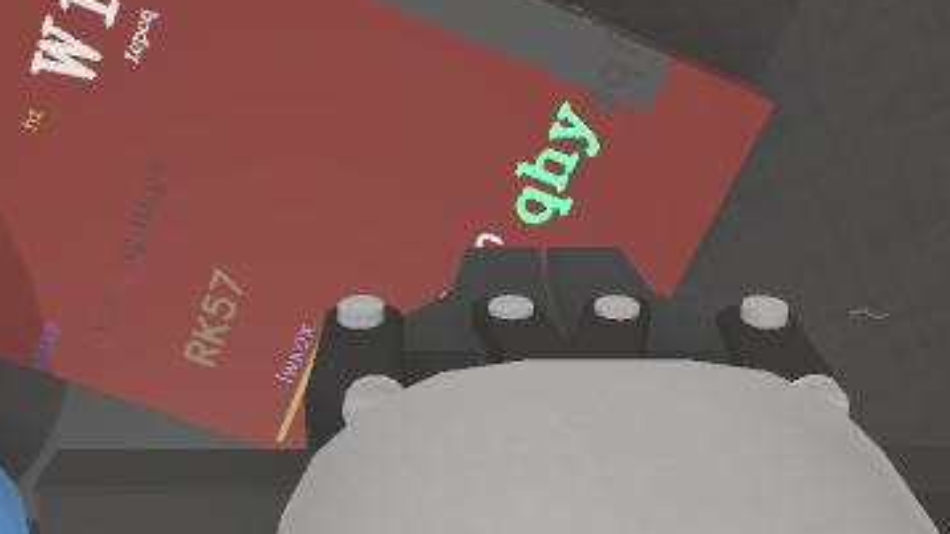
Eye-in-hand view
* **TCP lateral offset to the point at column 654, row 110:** Right 1.2 in.
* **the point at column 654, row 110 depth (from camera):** 8.4 in.
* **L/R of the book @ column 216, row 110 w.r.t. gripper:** Left.
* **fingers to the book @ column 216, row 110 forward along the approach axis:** 3.5 in.
